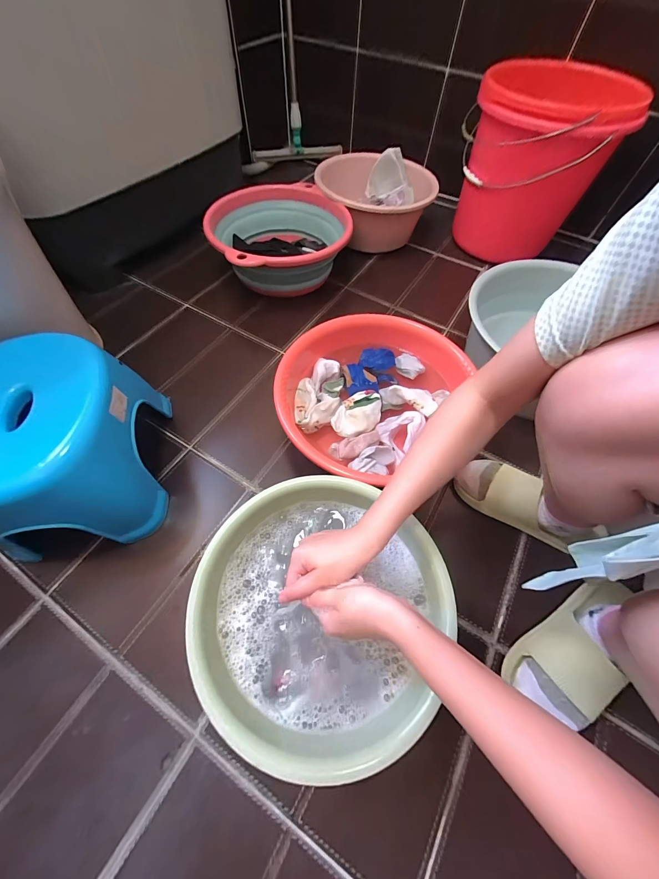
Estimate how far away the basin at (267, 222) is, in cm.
80.8
